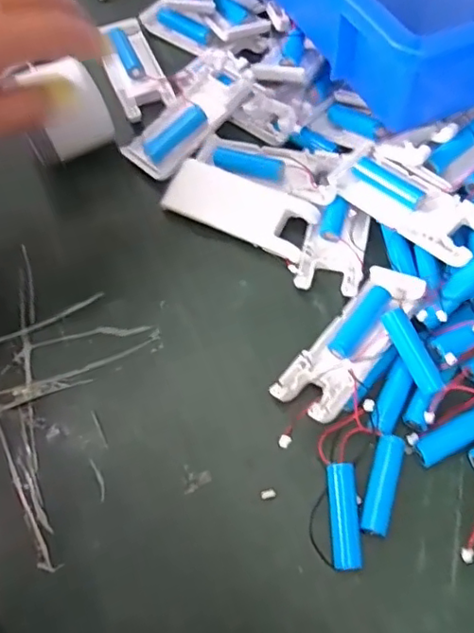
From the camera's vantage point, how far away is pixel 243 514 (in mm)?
305

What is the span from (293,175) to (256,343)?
121 millimetres

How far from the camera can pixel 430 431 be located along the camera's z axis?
306mm

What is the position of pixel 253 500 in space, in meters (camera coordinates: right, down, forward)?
(0.010, 0.098, 0.307)

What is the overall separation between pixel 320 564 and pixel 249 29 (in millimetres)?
378

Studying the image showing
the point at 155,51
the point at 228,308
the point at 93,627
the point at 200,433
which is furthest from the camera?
the point at 155,51

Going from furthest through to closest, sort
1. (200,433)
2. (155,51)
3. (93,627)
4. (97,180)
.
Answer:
(155,51) > (97,180) > (200,433) > (93,627)

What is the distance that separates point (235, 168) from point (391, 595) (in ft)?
0.912

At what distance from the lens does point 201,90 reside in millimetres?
422

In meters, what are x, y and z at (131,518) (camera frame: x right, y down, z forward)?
(-0.054, 0.106, 0.310)

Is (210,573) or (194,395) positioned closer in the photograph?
(210,573)

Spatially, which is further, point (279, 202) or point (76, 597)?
point (279, 202)

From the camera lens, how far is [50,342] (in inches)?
14.17

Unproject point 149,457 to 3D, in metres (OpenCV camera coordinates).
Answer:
(-0.047, 0.078, 0.324)

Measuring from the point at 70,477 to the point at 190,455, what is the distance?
0.066 meters

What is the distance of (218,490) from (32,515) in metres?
0.098

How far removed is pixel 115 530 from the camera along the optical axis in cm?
30.8

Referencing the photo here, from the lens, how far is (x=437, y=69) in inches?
13.98

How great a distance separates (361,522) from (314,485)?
0.032 metres

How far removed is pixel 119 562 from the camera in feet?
0.987

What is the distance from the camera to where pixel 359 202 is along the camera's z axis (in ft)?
1.206

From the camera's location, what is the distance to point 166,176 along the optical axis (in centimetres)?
40.4

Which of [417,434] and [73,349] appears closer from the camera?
[417,434]
